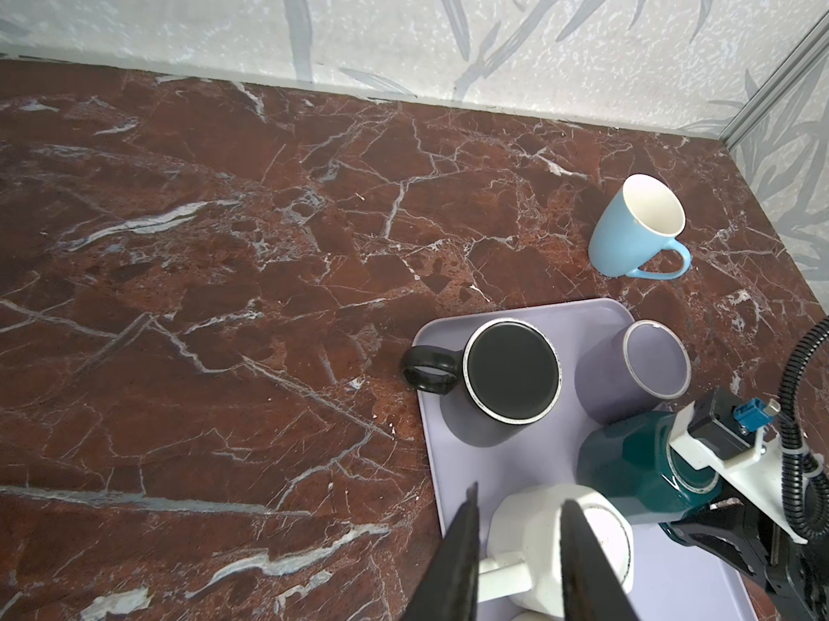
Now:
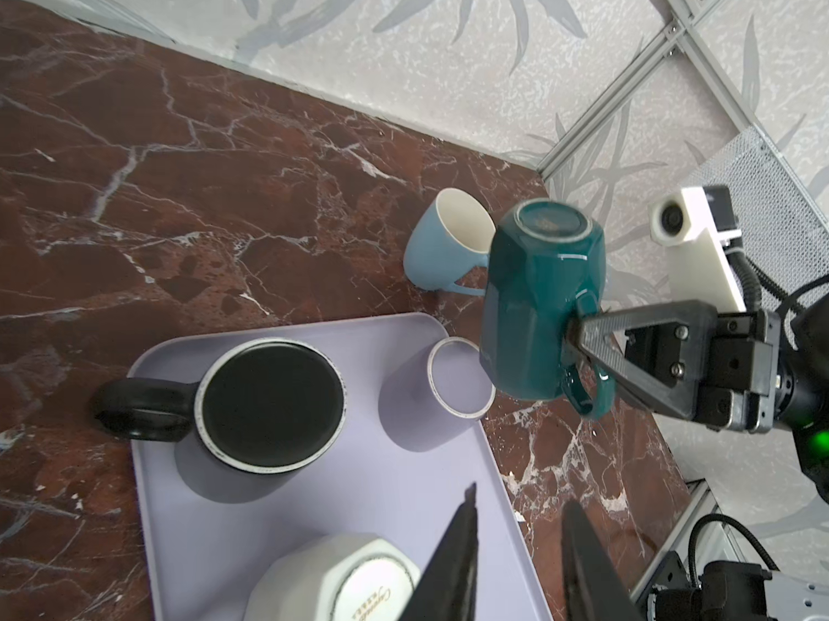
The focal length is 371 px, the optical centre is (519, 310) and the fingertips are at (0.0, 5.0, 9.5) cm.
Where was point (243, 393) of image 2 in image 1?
[492, 359]
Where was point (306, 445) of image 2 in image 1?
[536, 405]
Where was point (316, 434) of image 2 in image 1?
[542, 396]
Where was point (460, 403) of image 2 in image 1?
[655, 383]
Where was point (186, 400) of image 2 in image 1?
[456, 363]
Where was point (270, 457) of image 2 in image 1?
[513, 411]
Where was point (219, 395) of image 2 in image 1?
[476, 360]
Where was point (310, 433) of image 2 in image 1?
[538, 395]
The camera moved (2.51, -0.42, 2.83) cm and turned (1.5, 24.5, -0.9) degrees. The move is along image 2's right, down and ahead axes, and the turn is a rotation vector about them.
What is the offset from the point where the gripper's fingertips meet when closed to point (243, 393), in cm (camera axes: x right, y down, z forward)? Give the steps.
Same point in image 1: (492, 359)
Lens distortion: small
With the camera's turn undone = (492, 359) rotated by (-1.5, -24.5, 0.9) degrees = (315, 375)
Parallax in x = 315 - 243 = 72 px
Pixels from centre = 315 - 519 = -204 px
Depth = (focal length * move right - pixels from centre * move ahead) / parallax = (371 * 2.51 - (-204) * 2.83) / 72 = (931.21 - (-577.32)) / 72 = 1508.53 / 72 = 21.0 cm
Right of the camera ≈ -15.7 cm
Down from the camera ≈ 4.4 cm
Offset = (right, down, depth) - fingertips = (-15.7, 4.4, 21.0) - (0.0, 5.0, 9.5) = (-15.7, -0.6, 11.5) cm
Between the fingers? no
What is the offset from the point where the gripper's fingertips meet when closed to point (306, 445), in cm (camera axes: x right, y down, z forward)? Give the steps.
Same point in image 1: (536, 405)
Lens distortion: small
With the camera's turn undone = (536, 405) rotated by (-1.5, -24.5, 0.9) degrees = (368, 422)
Parallax in x = 368 - 306 = 62 px
Pixels from centre = 368 - 519 = -151 px
Depth = (focal length * move right - pixels from centre * move ahead) / parallax = (371 * 2.51 - (-151) * 2.83) / 62 = (931.21 - (-427.33)) / 62 = 1358.54 / 62 = 21.9 cm
Right of the camera ≈ -12.6 cm
Down from the camera ≈ 7.5 cm
Offset = (right, down, depth) - fingertips = (-12.6, 7.5, 21.9) - (0.0, 5.0, 9.5) = (-12.6, 2.5, 12.4) cm
Between the fingers? no
